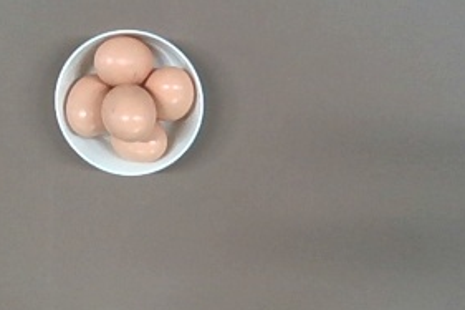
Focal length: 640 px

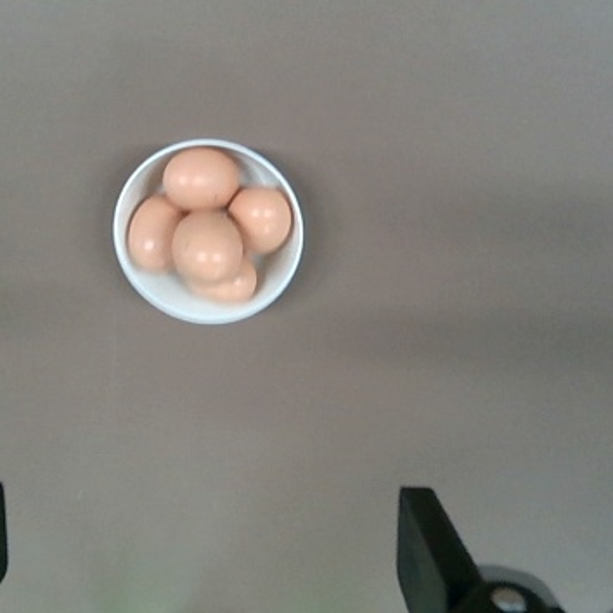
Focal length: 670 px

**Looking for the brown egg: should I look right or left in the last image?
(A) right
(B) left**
(B) left

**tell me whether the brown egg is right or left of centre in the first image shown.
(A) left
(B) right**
(A) left

